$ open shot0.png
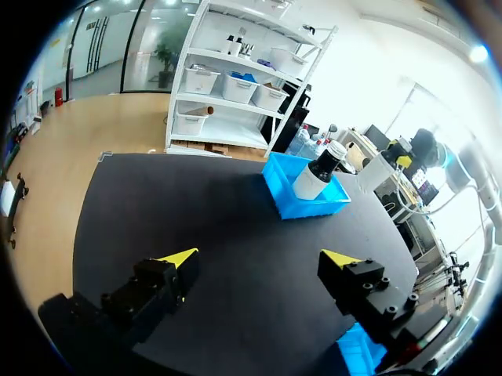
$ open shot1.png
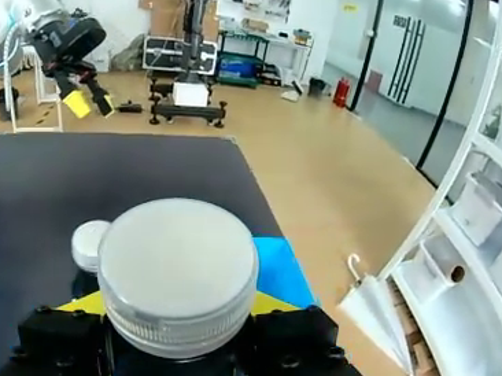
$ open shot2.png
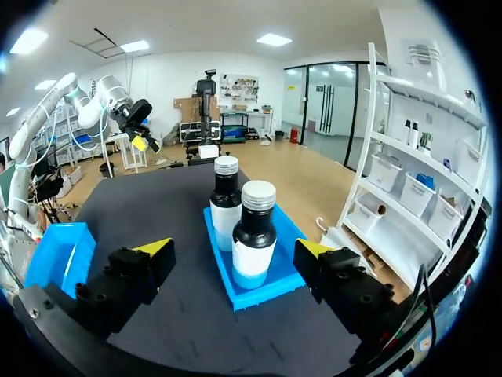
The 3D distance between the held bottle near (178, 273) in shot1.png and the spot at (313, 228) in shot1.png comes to 184.6 cm.
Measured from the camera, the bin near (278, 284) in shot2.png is 20.8 cm away.
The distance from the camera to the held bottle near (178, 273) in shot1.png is 6.9 cm.
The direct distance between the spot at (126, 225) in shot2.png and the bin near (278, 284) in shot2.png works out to 41.9 cm.
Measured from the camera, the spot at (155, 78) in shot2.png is 310.3 cm away.
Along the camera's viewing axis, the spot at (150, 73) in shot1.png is 339.5 cm out.
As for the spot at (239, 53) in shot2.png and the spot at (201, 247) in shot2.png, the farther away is the spot at (239, 53) in shot2.png.
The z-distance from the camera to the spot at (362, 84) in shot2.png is 213.0 cm.
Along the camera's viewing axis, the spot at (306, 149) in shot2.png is 381.8 cm out.
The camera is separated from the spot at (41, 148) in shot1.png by 56.3 cm.
